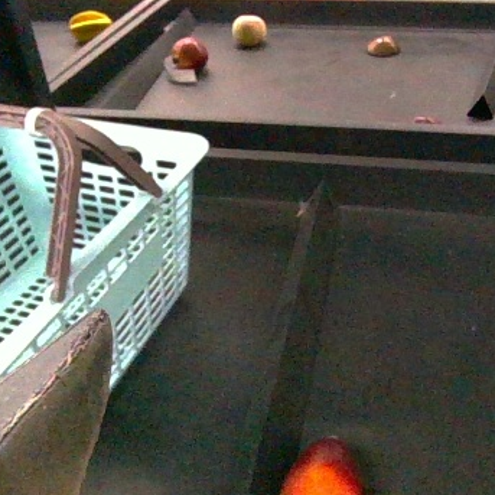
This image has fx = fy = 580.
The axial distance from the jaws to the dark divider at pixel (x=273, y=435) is 25 cm.
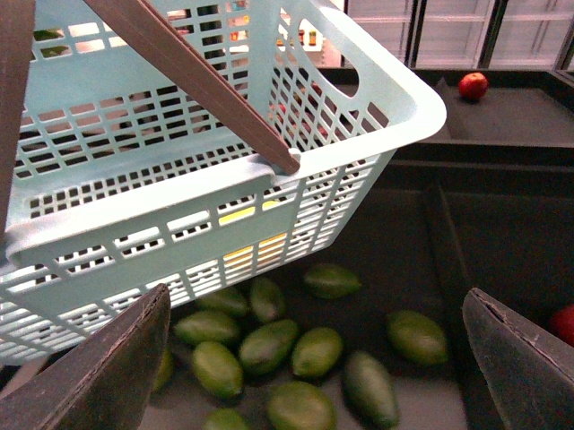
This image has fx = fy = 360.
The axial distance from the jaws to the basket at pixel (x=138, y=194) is 7 cm.
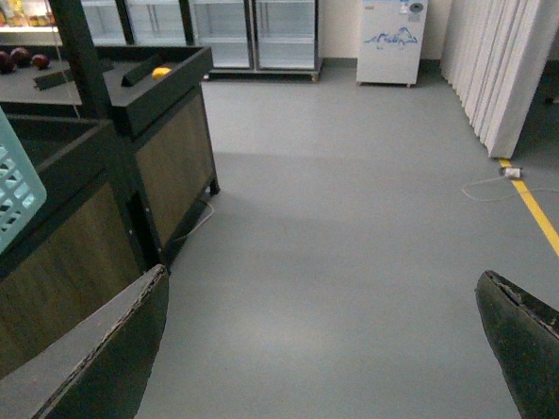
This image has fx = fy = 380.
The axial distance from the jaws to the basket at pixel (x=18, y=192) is 26 cm.
